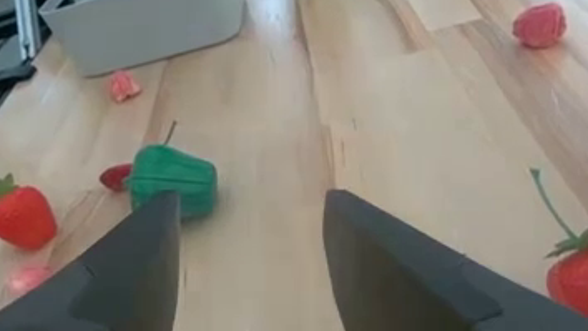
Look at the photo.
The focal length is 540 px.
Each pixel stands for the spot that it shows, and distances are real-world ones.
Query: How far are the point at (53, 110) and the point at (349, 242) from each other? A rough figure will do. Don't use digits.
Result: Forty-eight centimetres
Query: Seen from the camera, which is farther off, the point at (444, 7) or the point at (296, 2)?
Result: The point at (296, 2)
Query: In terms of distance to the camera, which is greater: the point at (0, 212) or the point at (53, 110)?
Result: The point at (53, 110)
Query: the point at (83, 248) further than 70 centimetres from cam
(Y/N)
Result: N
